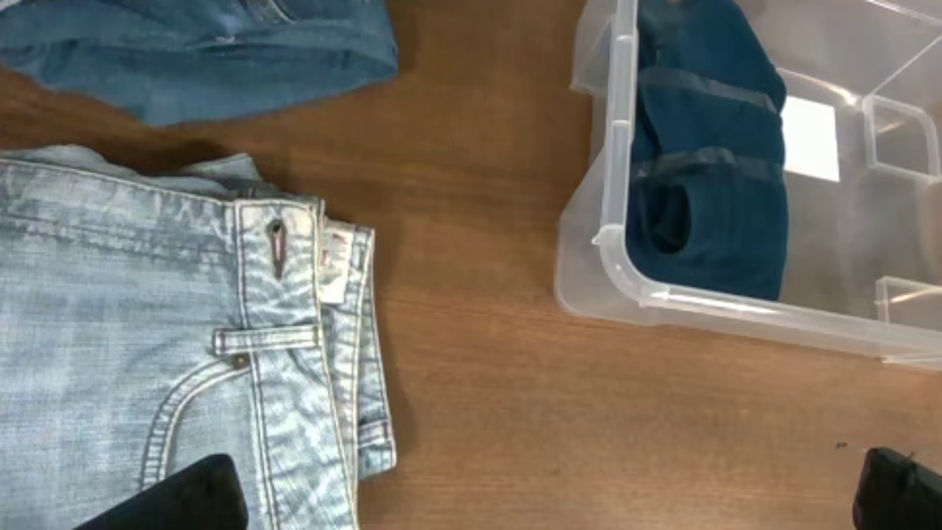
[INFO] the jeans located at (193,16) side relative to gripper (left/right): left
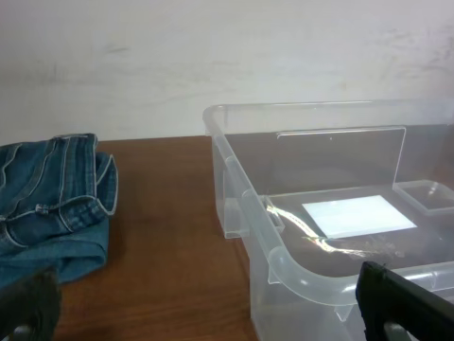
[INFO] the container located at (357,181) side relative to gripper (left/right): right
